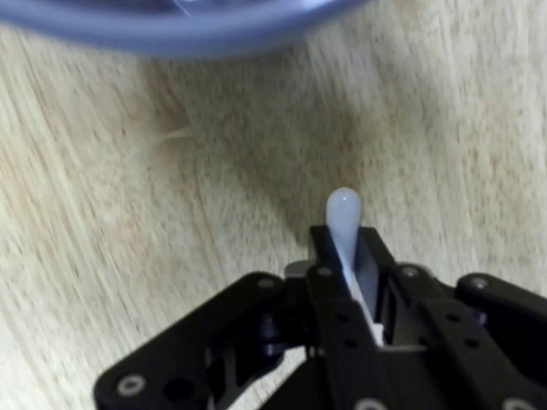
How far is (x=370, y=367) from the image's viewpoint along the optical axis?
8.0 cm

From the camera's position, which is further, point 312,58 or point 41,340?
point 41,340

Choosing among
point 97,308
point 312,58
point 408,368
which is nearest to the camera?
point 408,368

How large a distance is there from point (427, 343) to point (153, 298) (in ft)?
0.42

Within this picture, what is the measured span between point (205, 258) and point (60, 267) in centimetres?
6.5

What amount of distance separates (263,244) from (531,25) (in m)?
0.13

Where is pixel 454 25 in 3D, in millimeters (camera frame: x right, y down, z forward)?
(68, -67, 157)

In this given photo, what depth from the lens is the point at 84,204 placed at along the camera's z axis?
0.577ft

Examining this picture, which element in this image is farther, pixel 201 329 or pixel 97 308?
pixel 97 308

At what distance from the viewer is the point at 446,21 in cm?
15.7

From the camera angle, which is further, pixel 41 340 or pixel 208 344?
pixel 41 340

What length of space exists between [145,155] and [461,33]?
5.17 inches

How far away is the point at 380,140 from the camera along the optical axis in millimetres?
169

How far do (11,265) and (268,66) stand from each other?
0.14 m

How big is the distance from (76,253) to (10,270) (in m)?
0.03

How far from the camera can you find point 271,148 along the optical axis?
170mm

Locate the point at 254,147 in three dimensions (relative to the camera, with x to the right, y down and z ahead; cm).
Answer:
(-0.8, -2.3, 17.0)

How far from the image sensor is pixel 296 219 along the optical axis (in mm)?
178

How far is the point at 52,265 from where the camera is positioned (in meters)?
0.18

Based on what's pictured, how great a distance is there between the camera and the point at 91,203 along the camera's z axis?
0.577ft

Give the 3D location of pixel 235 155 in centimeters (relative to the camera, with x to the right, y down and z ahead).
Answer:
(-1.6, -2.0, 17.0)

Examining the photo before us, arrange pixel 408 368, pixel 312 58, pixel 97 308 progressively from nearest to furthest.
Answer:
pixel 408 368
pixel 312 58
pixel 97 308

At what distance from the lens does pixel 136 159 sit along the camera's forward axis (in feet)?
0.56
